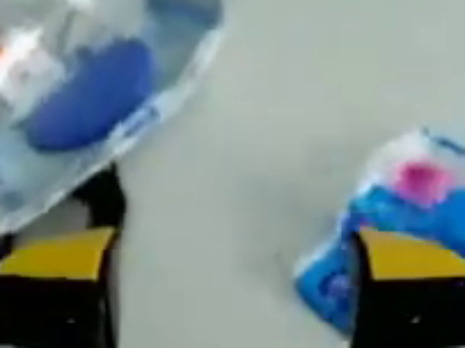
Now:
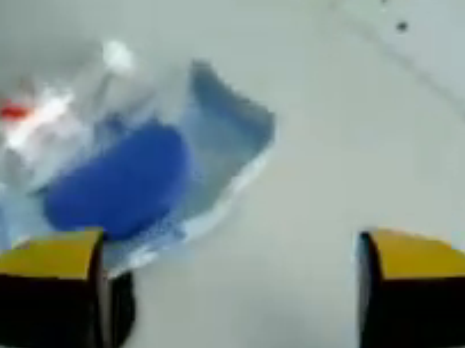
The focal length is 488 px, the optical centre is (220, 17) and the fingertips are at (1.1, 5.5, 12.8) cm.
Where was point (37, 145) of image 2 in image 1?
[14, 83]
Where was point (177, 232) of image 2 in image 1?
[151, 110]
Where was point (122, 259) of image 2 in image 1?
[103, 153]
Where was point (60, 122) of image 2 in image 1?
[32, 58]
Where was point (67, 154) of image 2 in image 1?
[43, 87]
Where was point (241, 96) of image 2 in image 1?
out of view
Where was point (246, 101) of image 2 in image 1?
out of view
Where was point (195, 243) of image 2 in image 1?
[171, 123]
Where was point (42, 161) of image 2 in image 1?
[20, 98]
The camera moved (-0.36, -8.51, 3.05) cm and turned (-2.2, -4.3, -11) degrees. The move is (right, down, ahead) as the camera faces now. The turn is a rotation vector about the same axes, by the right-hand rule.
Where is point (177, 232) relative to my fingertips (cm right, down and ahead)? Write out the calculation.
In image 1: (151, 110)
Lens distortion: too large to triangulate
Depth by eye ~ 25.8 cm
Right of the camera ~ -2.5 cm
Down from the camera ~ 12.3 cm
Offset = (right, down, depth) - fingertips = (-2.5, 12.3, 25.8) - (1.1, 5.5, 12.8) = (-3.6, 6.8, 13.0) cm
Would the fingertips close on that exact spot? no
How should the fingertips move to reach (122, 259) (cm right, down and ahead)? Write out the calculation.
In image 1: (103, 153)
Lens distortion: too large to triangulate
Depth by eye ~ 25.3 cm
Right of the camera ~ -5.7 cm
Down from the camera ~ 14.0 cm
Offset = (right, down, depth) - fingertips = (-5.7, 14.0, 25.3) - (1.1, 5.5, 12.8) = (-6.8, 8.5, 12.5) cm
Would the fingertips close on that exact spot? no
